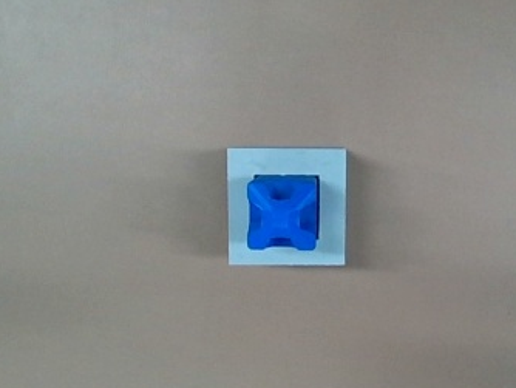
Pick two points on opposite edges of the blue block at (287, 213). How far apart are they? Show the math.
Actual span ≈ 4.9 cm
Endpoints: (249, 213), (319, 213)
Span in pixels = 319 - 249 = 70 px
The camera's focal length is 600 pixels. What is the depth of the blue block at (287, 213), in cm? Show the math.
Distance = focal length × actual span / span in pixels = 600 × 4.9 / 70 = 42.0 cm
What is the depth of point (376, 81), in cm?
52.6
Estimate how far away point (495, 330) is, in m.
0.560
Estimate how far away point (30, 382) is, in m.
0.546
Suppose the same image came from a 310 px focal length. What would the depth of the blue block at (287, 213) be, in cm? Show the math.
Distance = focal length × actual span / span in pixels = 310 × 4.9 / 70 = 21.7 cm
